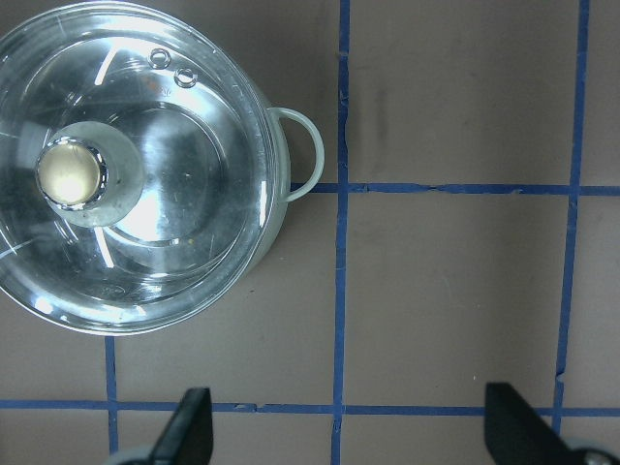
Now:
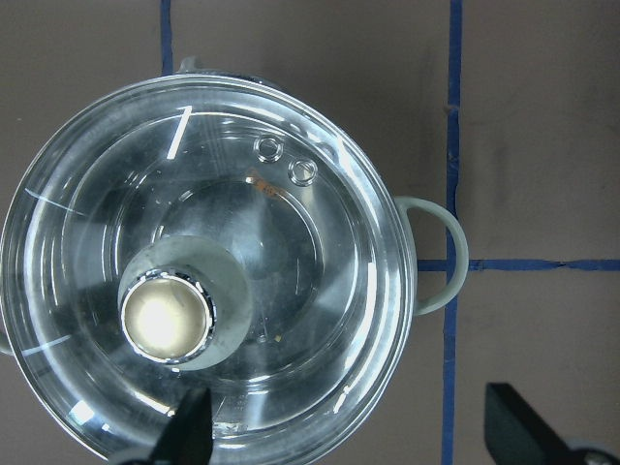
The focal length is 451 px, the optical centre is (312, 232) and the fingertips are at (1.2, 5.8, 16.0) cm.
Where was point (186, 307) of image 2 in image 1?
[84, 164]
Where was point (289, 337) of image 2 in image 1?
[200, 240]
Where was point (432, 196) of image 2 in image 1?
[326, 128]
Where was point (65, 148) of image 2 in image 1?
[3, 62]
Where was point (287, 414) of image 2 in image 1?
[180, 287]
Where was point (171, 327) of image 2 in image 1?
[72, 179]
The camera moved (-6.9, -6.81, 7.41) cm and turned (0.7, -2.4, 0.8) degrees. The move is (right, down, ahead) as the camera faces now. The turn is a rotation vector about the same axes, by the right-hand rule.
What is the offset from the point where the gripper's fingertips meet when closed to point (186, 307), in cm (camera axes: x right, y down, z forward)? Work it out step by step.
Match in image 1: (84, 164)
Lens distortion: small
Without the rotation = (84, 164) rotated by (-0.7, 2.4, -0.8) degrees = (107, 174)
Disparity in y = 174 − 307 = -133 px
Pixels from centre = 174 − 232 = -58 px
Depth = (focal length × move down − pixels from centre × move ahead) ÷ disparity = (451 × (-6.81) − (-58) × 7.41) ÷ (-133) = (-3071.31 − (-429.78)) ÷ (-133) = -2641.53 ÷ (-133) = 19.9 cm
Right of the camera = (x − centre x) × depth ÷ focal length = (186 − 312) × 19.9 ÷ 451 = -5.6 cm
Down from the camera = (y − centre y) × depth ÷ focal length = (307 − 232) × 19.9 ÷ 451 = 3.3 cm
Offset = (right, down, depth) − fingertips = (-5.6, 3.3, 19.9) − (1.2, 5.8, 16.0) = (-6.8, -2.5, 3.9) cm
Between the fingers? no
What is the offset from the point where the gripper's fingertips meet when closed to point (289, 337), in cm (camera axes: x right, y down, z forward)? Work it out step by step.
Match in image 1: (200, 240)
Lens distortion: small
Without the rotation = (200, 240) rotated by (-0.7, 2.4, -0.8) degrees = (220, 247)
Disparity in y = 247 − 337 = -90 px
Pixels from centre = 247 − 232 = 15 px
Depth = (focal length × move down − pixels from centre × move ahead) ÷ disparity = (451 × (-6.81) − 15 × 7.41) ÷ (-90) = (-3071.31 − 111.15) ÷ (-90) = -3182.46 ÷ (-90) = 35.4 cm
Right of the camera = (x − centre x) × depth ÷ focal length = (289 − 312) × 35.4 ÷ 451 = -1.8 cm
Down from the camera = (y − centre y) × depth ÷ focal length = (337 − 232) × 35.4 ÷ 451 = 8.2 cm
Offset = (right, down, depth) − fingertips = (-1.8, 8.2, 35.4) − (1.2, 5.8, 16.0) = (-3.0, 2.4, 19.4) cm
Between the fingers? no
